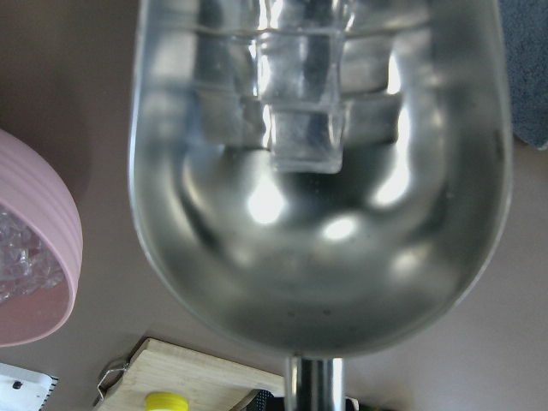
The actual distance between the spot at (499, 319) and the spot at (536, 249) is close to 11.7 cm.
The spot at (536, 249) is at a depth of 38.6 cm.
Of the pair the spot at (419, 354) and the spot at (337, 275), the one farther out is the spot at (419, 354).
The camera sees the spot at (358, 292) at a depth of 15.7 cm.
As the crow flies, the spot at (481, 318) to the spot at (337, 275) is 38.1 cm.
From the spot at (335, 272) to the spot at (419, 354) it is 41.9 cm.
The spot at (335, 272) appears at a camera distance of 16.0 cm.
The photo places the spot at (481, 318) at a depth of 45.7 cm.
